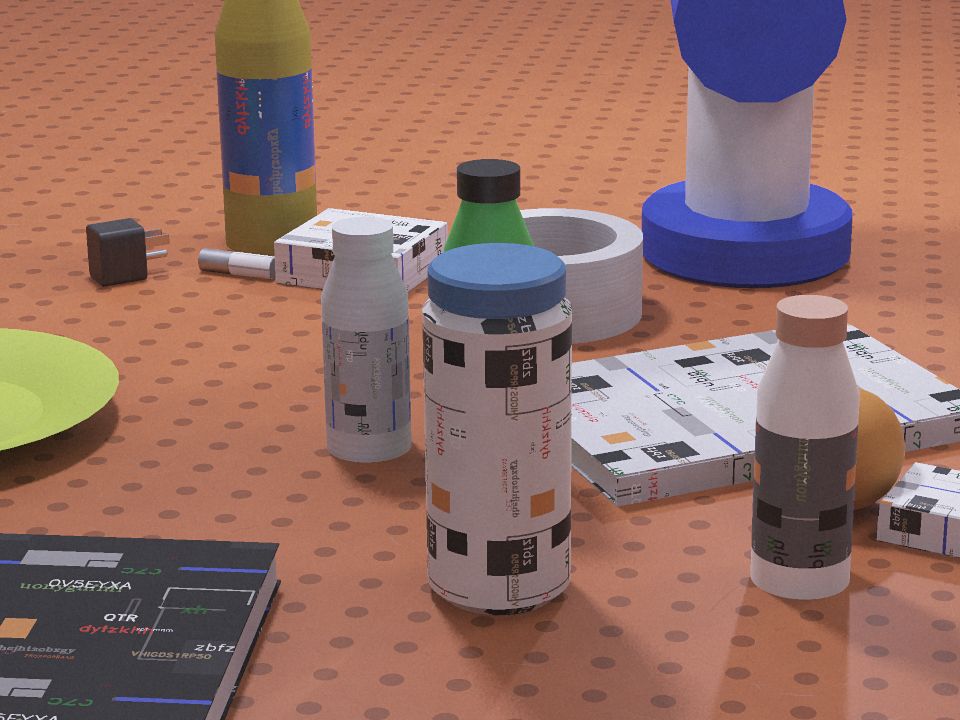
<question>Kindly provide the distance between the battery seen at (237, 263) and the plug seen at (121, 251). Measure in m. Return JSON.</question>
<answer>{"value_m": 0.07}</answer>
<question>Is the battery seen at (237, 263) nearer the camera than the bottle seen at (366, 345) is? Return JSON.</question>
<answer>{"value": false}</answer>
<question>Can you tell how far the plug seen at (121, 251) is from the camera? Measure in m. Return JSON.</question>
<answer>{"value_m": 1.37}</answer>
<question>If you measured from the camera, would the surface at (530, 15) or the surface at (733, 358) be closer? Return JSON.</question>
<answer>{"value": "surface at (733, 358)"}</answer>
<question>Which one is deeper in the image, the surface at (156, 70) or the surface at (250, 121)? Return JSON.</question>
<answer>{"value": "surface at (156, 70)"}</answer>
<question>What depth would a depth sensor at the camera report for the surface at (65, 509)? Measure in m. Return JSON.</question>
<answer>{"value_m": 1.07}</answer>
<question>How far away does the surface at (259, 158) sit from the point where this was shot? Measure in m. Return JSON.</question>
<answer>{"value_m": 1.40}</answer>
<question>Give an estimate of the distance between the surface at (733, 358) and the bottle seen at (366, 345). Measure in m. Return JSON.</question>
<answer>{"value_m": 0.22}</answer>
